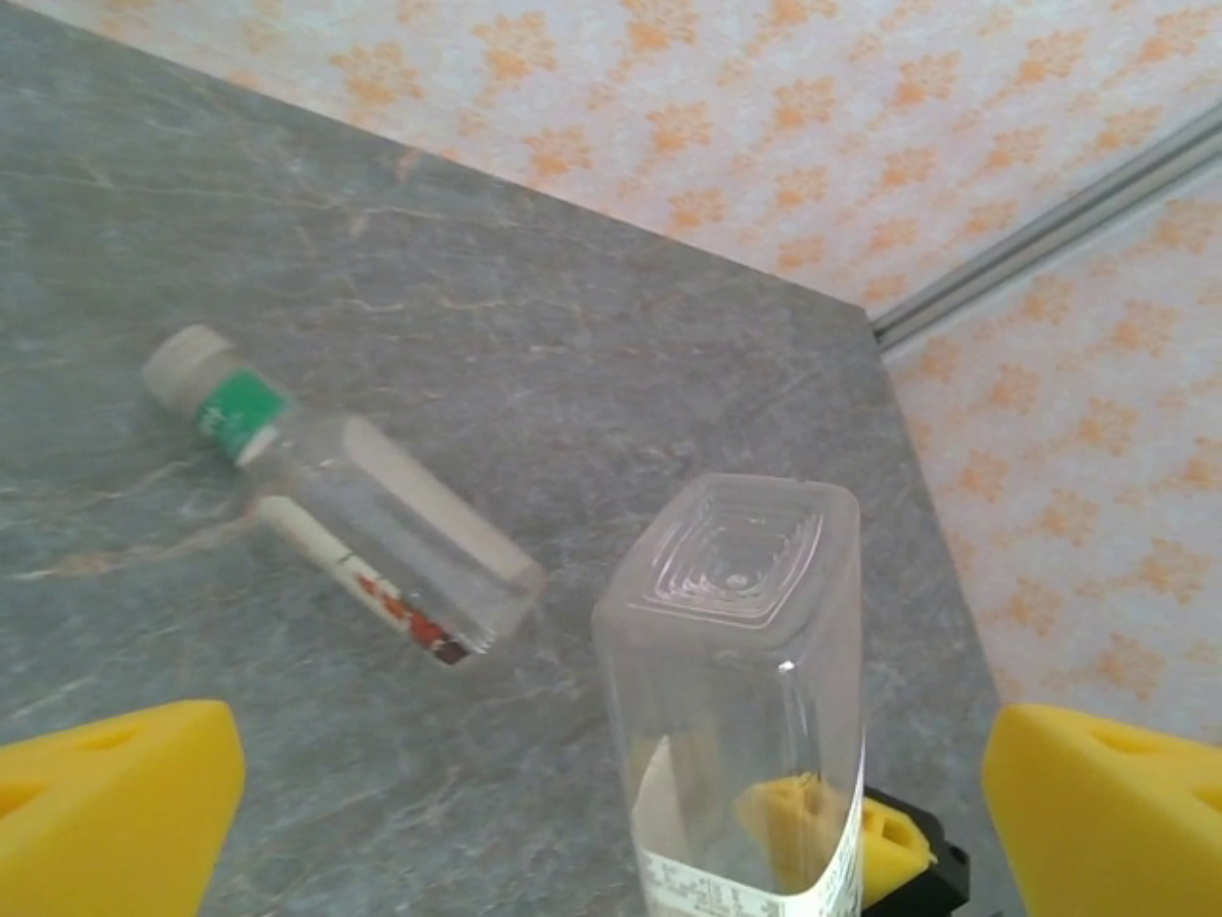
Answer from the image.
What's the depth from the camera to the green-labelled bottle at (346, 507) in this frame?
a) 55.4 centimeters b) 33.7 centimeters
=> b)
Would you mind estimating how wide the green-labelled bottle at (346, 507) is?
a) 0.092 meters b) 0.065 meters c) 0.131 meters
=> b)
